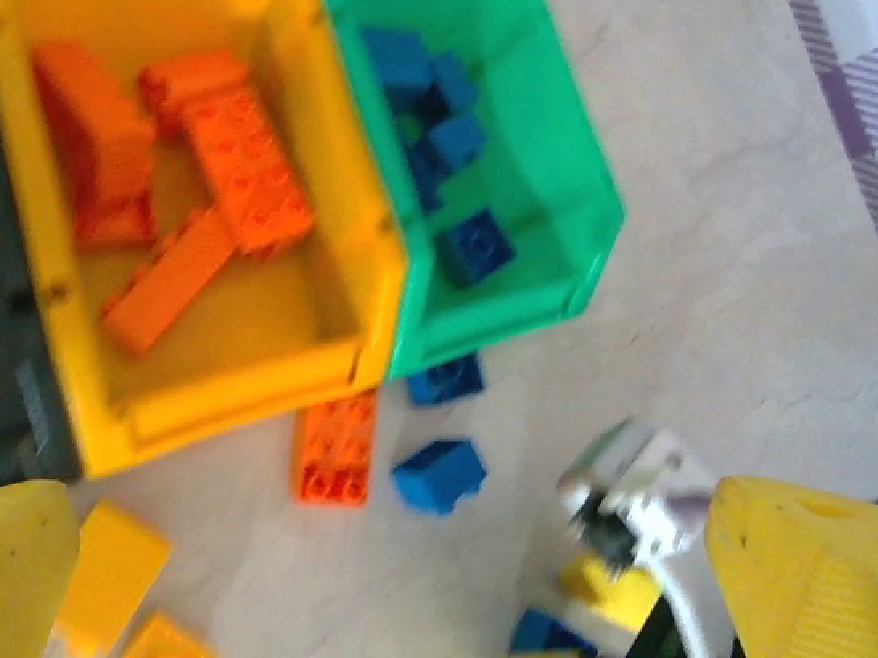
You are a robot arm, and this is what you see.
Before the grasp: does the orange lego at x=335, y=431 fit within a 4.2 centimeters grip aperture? Yes.
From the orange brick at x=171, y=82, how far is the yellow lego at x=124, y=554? About 18.4 centimeters.
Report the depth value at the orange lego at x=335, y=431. About 27.2 centimeters.
